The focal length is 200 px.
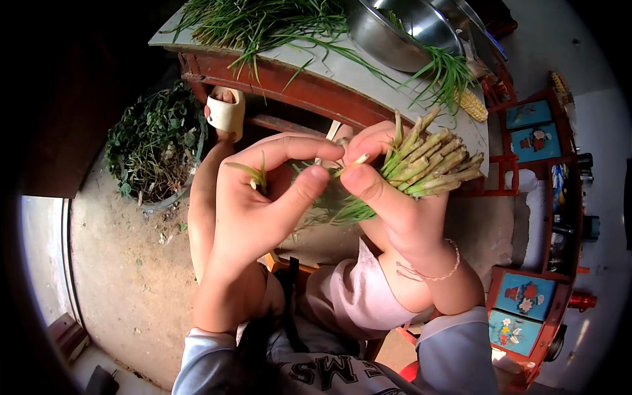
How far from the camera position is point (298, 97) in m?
0.371

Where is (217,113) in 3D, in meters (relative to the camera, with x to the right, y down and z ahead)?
(-0.282, -0.223, 0.406)

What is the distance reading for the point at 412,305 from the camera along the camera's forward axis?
0.889 feet

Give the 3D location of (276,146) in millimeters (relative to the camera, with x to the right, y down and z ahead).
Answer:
(-34, -36, 119)

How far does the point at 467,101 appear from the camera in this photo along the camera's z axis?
331mm

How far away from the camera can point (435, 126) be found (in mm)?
323

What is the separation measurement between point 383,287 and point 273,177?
9.84 inches

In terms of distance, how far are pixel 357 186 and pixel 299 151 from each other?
43mm

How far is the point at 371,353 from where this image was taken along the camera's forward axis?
40.0 cm

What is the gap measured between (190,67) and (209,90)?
0.385ft

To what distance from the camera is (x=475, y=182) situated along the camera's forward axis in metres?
0.944

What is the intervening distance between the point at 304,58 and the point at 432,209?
27.2 cm

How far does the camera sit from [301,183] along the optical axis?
0.123m

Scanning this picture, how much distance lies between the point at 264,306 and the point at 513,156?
1288mm

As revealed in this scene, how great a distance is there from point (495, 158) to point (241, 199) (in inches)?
47.50

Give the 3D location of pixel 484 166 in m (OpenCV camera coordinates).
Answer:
(0.376, -0.092, 0.391)

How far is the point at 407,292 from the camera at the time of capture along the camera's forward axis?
27.4 centimetres

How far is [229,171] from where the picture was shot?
115 millimetres
